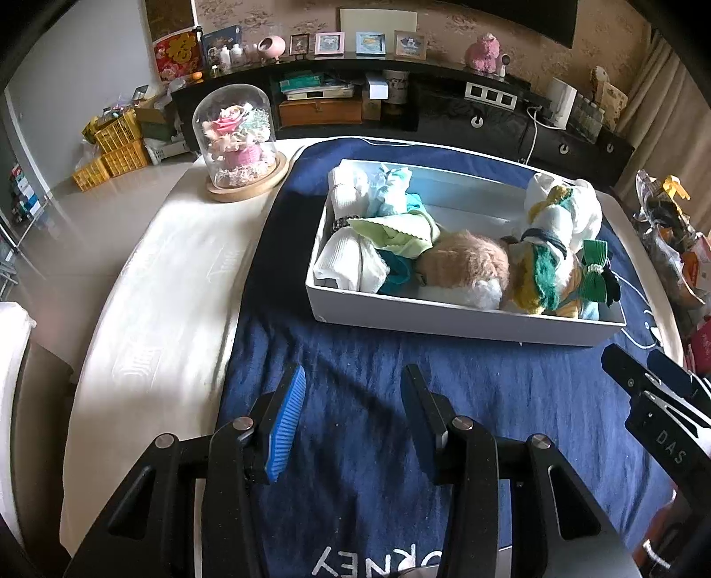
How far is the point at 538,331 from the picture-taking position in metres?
0.186

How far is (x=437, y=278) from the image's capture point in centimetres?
18.2

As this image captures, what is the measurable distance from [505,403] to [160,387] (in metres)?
0.289

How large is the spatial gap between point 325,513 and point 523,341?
20.9 centimetres

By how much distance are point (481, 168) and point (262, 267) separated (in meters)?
0.358

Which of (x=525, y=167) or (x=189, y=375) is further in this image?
(x=525, y=167)

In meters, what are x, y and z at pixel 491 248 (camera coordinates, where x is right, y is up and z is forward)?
(0.094, 0.037, 0.165)

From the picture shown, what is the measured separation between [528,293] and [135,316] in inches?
13.98

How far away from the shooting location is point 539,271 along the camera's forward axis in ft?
0.499

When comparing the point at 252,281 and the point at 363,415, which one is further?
the point at 252,281

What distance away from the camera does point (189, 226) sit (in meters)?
0.290

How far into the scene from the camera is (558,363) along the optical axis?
0.644 ft

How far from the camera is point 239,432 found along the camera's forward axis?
2.80 inches

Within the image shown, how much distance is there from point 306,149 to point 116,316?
35.3cm

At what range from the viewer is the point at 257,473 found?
0.206ft

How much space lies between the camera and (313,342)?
0.684 feet

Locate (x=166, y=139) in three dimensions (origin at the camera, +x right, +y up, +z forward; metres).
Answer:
(-1.051, 0.929, 1.080)

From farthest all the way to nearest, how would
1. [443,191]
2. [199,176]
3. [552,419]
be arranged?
[199,176], [443,191], [552,419]

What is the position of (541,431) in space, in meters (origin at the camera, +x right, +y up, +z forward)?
(0.155, -0.105, 0.166)

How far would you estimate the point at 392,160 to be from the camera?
1.159ft

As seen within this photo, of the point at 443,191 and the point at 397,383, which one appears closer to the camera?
the point at 397,383

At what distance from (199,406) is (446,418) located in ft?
0.621

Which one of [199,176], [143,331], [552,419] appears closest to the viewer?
[552,419]
